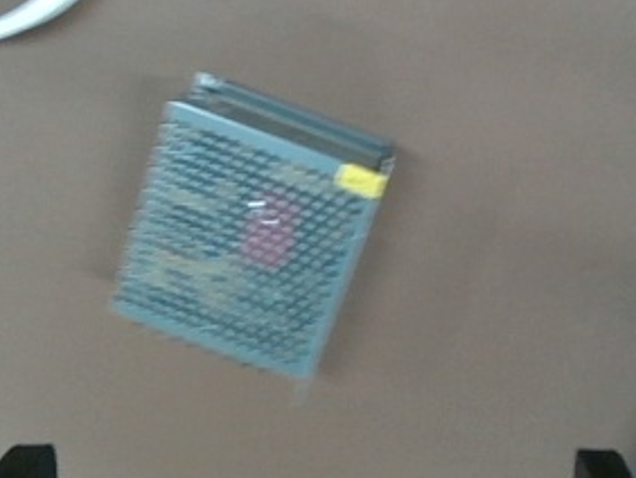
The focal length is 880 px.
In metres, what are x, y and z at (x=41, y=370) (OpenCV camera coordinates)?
(-0.148, 0.070, 0.486)

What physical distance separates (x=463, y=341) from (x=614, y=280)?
0.081 m

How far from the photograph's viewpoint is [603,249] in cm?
41.5

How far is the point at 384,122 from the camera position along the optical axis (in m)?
0.407

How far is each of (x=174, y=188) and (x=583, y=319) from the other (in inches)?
8.18

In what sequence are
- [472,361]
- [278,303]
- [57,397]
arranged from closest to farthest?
[278,303] → [472,361] → [57,397]

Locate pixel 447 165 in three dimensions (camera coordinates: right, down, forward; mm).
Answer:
(62, -35, 411)

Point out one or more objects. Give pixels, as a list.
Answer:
- mesh box (253, 231)

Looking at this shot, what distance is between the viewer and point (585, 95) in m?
0.390

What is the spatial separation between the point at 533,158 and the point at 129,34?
0.198 metres

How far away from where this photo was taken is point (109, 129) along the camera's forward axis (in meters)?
0.430

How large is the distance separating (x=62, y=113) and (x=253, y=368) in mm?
162

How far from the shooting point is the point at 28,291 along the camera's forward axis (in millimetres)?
469

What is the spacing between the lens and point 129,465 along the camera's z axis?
50.1 centimetres

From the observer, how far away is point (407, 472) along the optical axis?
477 mm

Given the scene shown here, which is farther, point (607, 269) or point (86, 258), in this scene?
point (86, 258)

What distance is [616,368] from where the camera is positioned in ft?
1.436

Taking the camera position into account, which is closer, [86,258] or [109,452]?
[86,258]
